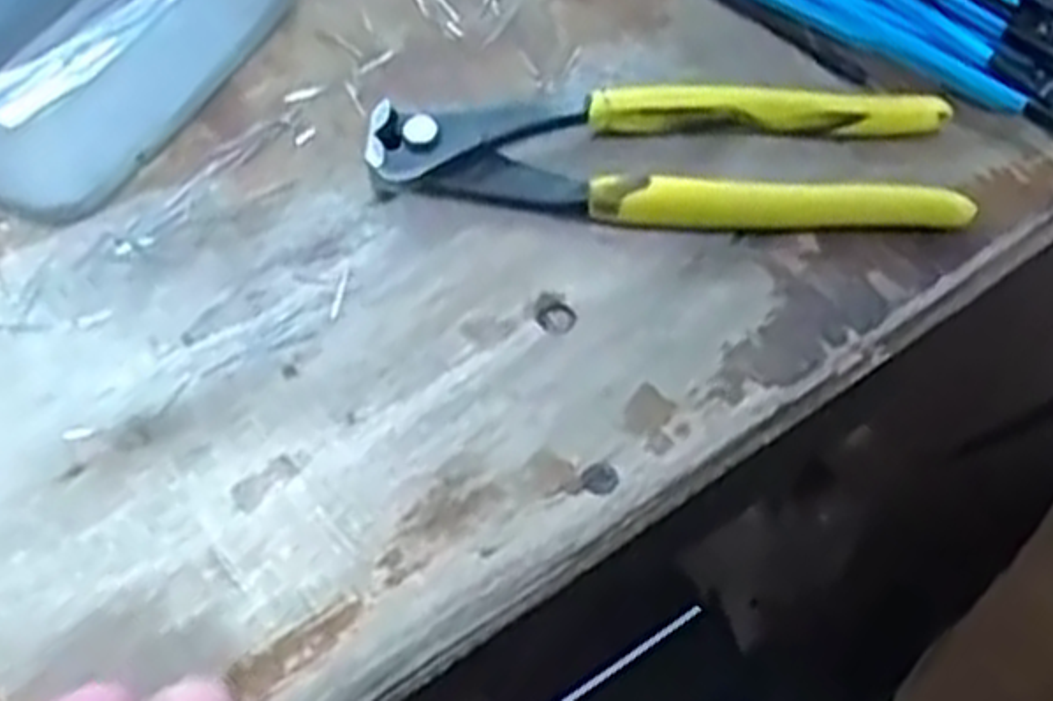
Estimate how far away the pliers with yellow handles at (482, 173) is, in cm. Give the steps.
Edge pixels: (377, 192), (957, 192)
Real size ~ 16.5 cm
Size in the image = 957 - 377 = 580 px
Focal length ~ 1320 px
Depth = focal length * real size / size in the image = 1320 * 16.5 / 580 = 37.6 cm
